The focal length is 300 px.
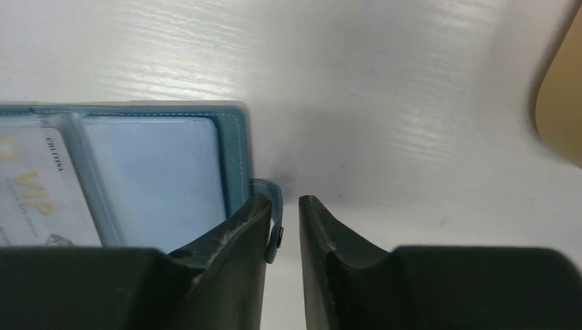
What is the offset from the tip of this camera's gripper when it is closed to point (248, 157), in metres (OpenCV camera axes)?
(-0.019, -0.021, 0.008)

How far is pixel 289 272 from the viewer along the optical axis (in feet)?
0.653

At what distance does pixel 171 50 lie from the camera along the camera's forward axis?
13.2 centimetres

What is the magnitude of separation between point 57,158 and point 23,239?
0.207ft

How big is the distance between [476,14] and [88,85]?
178 millimetres

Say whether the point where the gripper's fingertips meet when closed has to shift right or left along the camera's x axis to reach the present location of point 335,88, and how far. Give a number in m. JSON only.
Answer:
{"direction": "right", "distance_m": 0.025}

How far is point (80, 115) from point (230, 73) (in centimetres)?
7.2

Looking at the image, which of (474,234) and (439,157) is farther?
(474,234)

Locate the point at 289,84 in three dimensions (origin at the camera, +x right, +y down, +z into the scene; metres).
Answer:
(0.001, -0.037, 0.140)

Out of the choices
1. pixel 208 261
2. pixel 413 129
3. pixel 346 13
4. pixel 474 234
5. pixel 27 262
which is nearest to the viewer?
pixel 27 262

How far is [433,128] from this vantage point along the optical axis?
0.498ft

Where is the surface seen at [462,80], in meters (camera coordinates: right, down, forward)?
(0.083, -0.040, 0.140)

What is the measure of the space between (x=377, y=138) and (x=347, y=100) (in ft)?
0.088

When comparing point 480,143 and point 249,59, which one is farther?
point 480,143

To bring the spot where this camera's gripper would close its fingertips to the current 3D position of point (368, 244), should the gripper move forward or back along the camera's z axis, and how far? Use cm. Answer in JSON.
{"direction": "back", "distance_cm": 6.5}

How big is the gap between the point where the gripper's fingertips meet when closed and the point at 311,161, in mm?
27

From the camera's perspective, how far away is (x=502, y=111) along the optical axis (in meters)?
0.148

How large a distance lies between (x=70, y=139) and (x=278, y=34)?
0.109 m

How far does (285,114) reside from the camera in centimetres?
14.7

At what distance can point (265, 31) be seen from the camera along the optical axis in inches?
5.07

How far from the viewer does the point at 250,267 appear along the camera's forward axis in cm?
9.6

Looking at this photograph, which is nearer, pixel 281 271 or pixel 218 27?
pixel 218 27

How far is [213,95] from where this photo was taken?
0.141 metres

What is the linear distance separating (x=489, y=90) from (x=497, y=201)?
0.236ft

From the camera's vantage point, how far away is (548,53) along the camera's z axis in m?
0.134

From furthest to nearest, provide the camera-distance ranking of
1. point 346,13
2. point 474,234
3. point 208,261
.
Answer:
point 474,234 → point 346,13 → point 208,261

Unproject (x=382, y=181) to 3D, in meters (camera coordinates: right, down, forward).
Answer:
(0.053, 0.010, 0.167)
